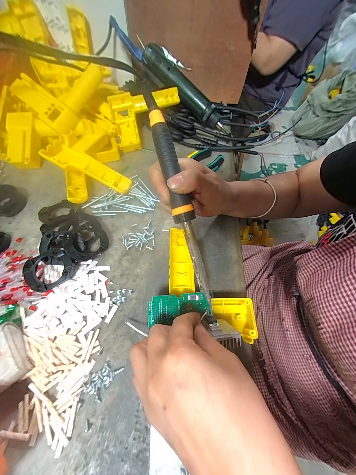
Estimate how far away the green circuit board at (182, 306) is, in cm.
19.5
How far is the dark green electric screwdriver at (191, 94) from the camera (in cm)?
36.0
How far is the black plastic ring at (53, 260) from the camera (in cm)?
22.6
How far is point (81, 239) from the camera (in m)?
0.238
